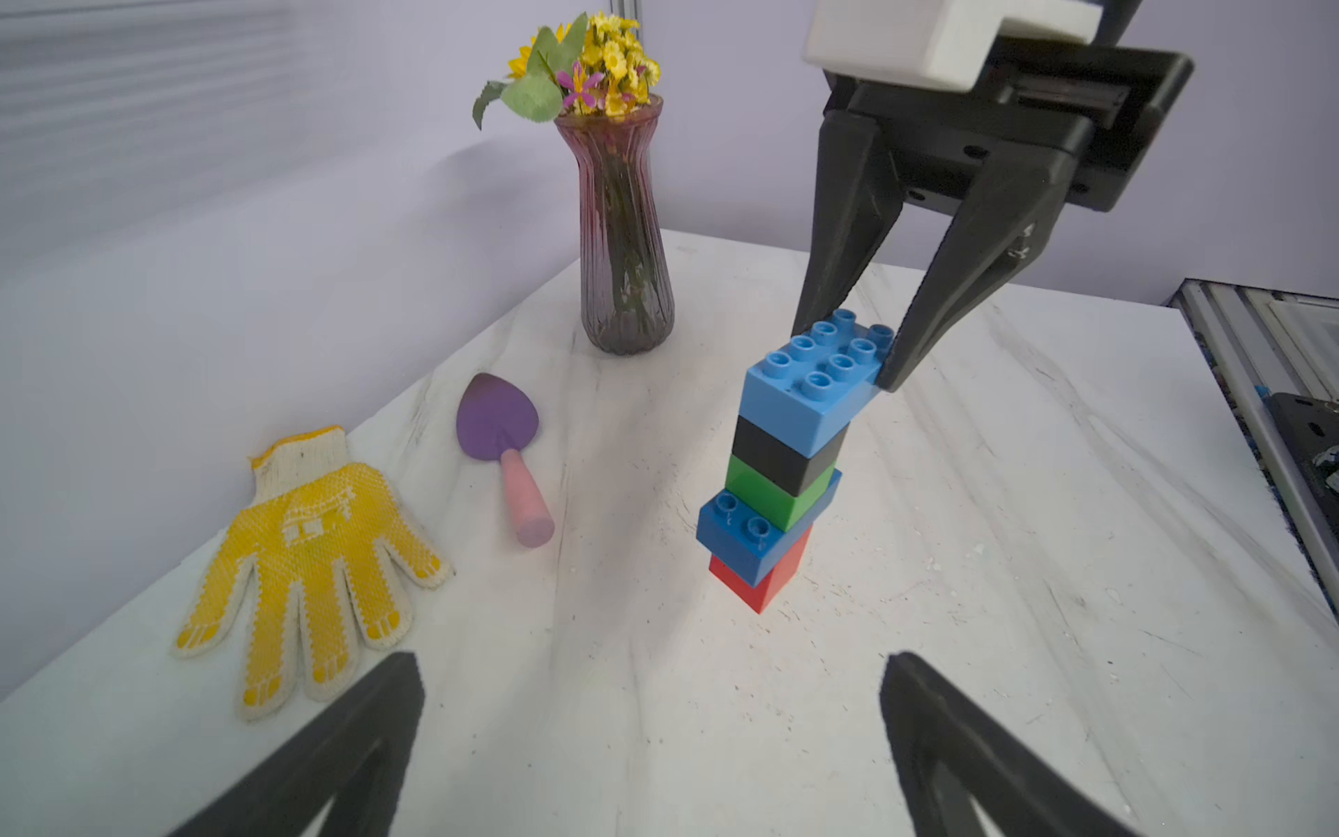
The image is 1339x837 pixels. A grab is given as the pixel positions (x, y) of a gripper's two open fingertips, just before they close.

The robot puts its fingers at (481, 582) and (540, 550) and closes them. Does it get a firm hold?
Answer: No

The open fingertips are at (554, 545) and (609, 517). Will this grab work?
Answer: No

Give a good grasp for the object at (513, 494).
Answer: [[497, 513], [553, 489]]

